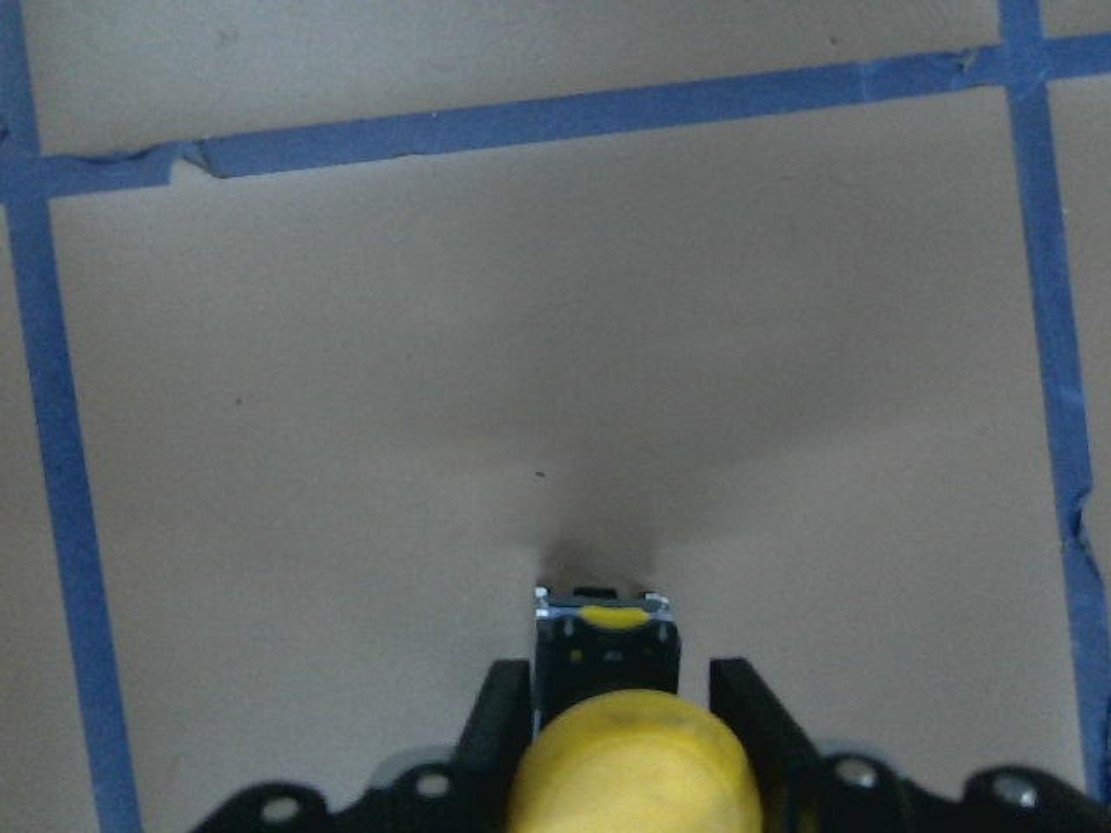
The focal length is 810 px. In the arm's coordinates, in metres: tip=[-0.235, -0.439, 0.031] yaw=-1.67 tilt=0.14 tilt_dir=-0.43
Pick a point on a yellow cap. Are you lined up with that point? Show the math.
Yellow cap: at (631, 762)
Spot straight below the gripper: (618, 707)
Error right in the picture ≈ -0.003 m
Error up in the picture ≈ 0.006 m, after correcting for the viewing angle (in raw pixels, the point is below the landing spot)
Picture right, in the arm's axes = (cos(yaw), sin(yaw)) = (cos(-1.67), sin(-1.67)) = (-0.099, -0.995)
Picture up, in the arm's axes = (-sin(yaw), cos(yaw)) = (0.995, -0.099)
Move = error right × picture right + error up × picture up = -0.003 × (-0.099, -0.995) + 0.006 × (0.995, -0.099) = (0.006, 0.002) m
New position = tip + move = (-0.235, -0.439) + (0.006, 0.002) = (-0.229, -0.437) m
Distance to move = √(0.006² + 0.002²) = 0.006 m
Lined up (within 0.02 m)? 0.006 < 0.02, so yes
